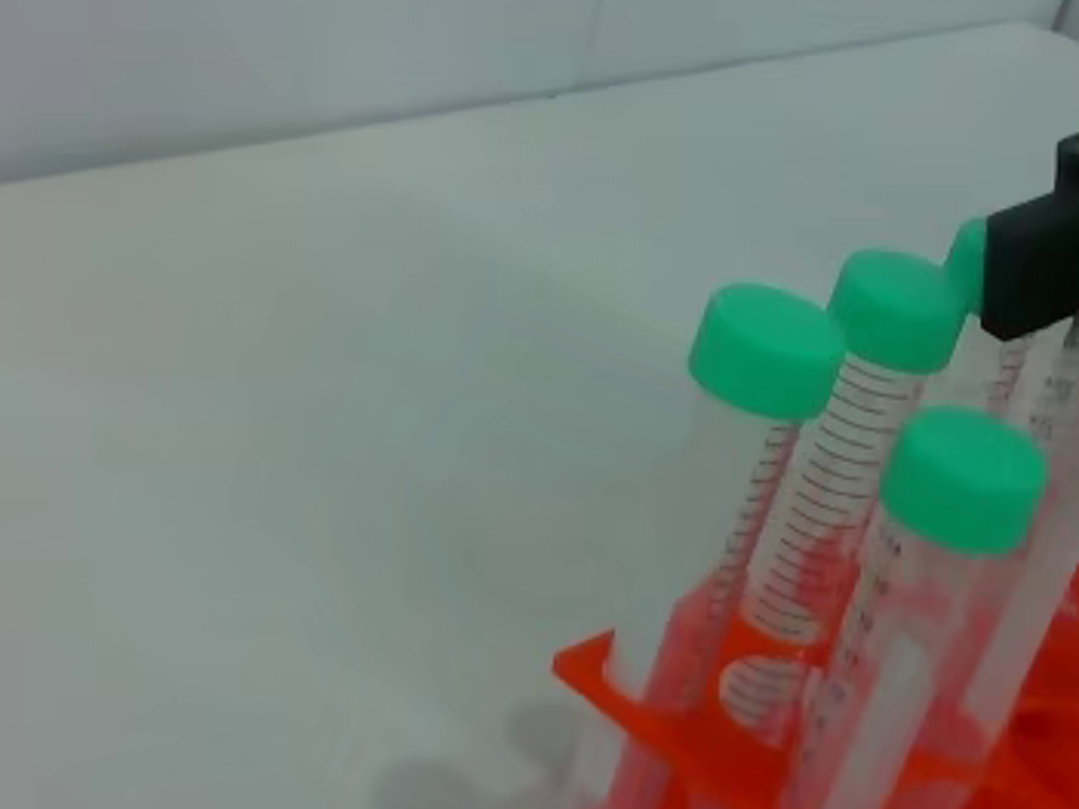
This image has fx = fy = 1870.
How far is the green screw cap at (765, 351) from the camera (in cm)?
26.0
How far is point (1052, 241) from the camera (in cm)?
28.5
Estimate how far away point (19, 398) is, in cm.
40.2
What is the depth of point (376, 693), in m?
0.357
